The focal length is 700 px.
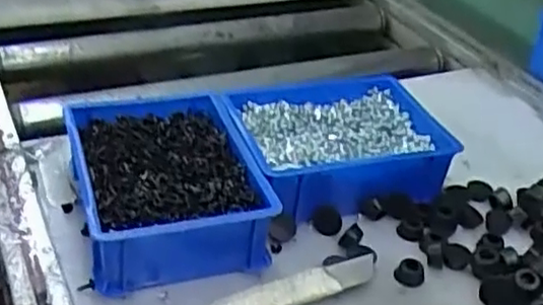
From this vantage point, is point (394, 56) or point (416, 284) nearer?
point (416, 284)

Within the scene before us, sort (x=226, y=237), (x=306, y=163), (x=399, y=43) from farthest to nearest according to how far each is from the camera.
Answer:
1. (x=399, y=43)
2. (x=306, y=163)
3. (x=226, y=237)

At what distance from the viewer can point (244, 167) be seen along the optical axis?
58.3cm

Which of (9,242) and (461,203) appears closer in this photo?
(9,242)

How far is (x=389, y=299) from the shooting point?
56.1 cm

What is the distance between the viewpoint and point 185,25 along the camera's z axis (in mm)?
963

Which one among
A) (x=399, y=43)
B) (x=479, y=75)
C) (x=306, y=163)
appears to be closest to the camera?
(x=306, y=163)

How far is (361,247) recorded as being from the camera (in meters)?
0.585

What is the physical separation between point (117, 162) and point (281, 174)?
138 millimetres

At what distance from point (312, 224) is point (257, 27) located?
43.6 cm

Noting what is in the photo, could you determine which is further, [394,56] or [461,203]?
[394,56]

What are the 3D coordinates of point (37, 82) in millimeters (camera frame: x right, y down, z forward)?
(-287, -86, 849)

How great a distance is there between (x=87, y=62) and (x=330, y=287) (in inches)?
19.31

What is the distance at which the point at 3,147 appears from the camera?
2.194ft

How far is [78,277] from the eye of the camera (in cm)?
54.2

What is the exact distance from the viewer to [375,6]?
1095mm

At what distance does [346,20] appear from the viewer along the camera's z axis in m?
1.104

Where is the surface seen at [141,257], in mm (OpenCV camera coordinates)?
(-99, 81, 530)

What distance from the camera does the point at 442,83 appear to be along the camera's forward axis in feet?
3.005

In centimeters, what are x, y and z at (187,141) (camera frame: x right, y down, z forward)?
(-7.6, -1.0, 62.3)

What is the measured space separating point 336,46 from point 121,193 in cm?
55.2

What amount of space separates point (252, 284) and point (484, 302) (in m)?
0.190

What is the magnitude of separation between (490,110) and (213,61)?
37.5cm
